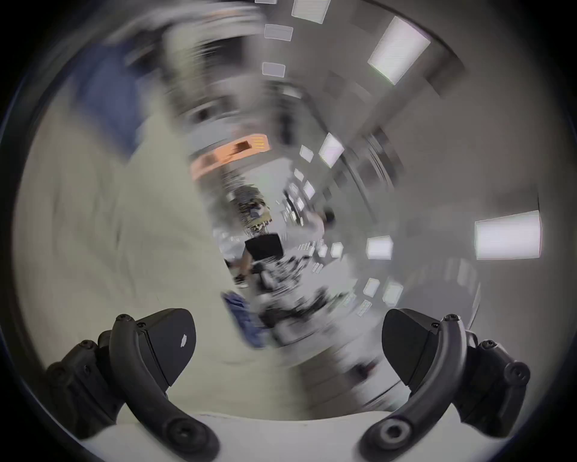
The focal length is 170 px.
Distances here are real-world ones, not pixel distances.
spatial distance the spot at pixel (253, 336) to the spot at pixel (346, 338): 243.8 cm.
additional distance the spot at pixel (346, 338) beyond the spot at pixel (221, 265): 137.8 cm.
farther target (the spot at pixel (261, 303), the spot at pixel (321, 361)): The spot at pixel (261, 303).
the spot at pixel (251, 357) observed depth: 59.5 cm.
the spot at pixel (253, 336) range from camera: 73.0 cm.
